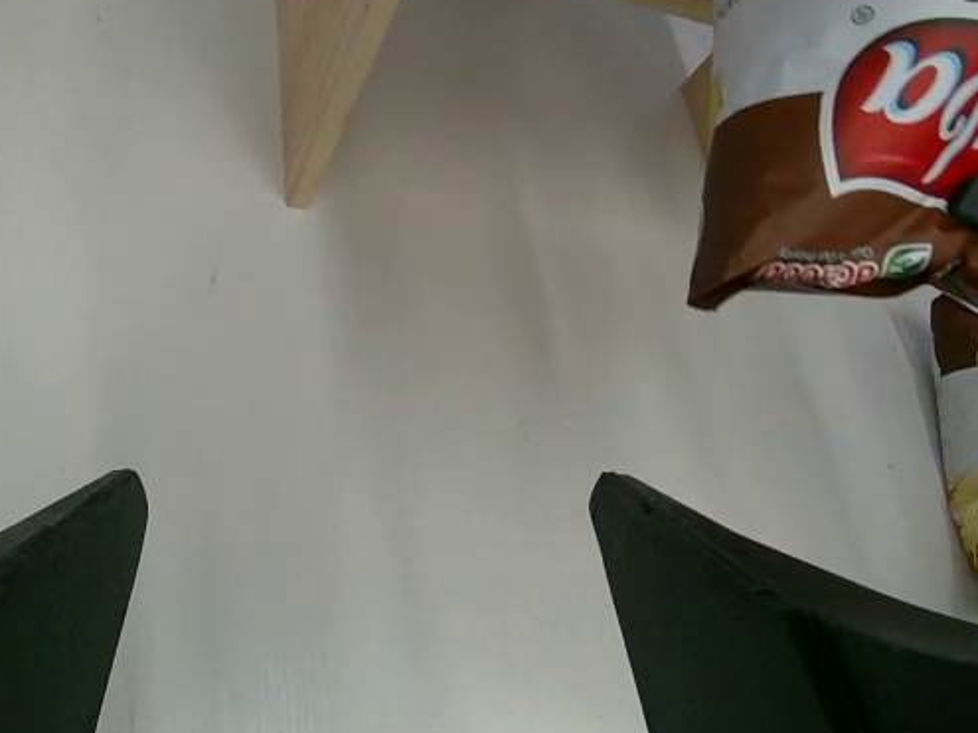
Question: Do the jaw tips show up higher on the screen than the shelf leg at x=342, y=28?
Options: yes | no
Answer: no

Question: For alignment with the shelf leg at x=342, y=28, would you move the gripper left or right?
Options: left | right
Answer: left

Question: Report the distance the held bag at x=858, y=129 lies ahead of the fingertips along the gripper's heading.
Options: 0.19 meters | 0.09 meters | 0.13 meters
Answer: 0.13 meters

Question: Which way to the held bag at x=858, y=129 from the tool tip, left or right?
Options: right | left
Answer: right

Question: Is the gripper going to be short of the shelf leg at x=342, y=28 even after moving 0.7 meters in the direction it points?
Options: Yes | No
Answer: No

